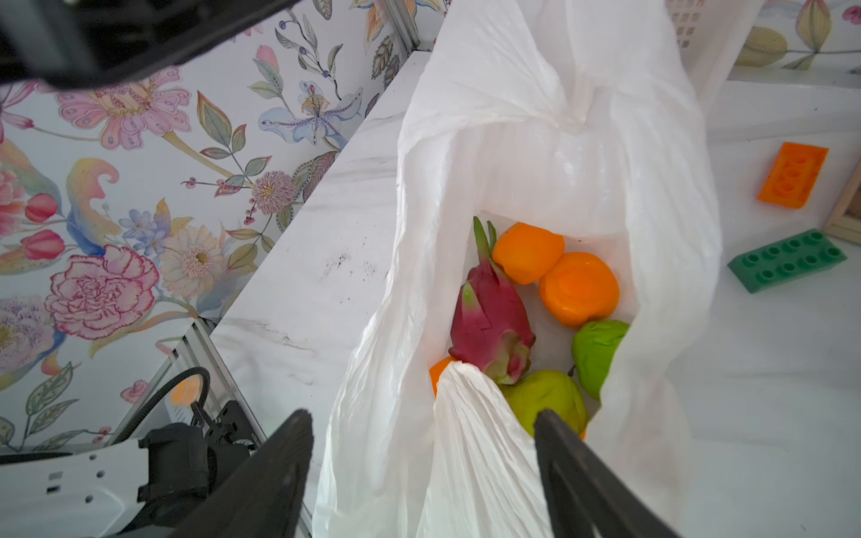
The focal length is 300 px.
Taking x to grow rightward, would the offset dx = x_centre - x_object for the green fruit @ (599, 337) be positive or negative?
Negative
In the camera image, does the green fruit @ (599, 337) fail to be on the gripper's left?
Yes
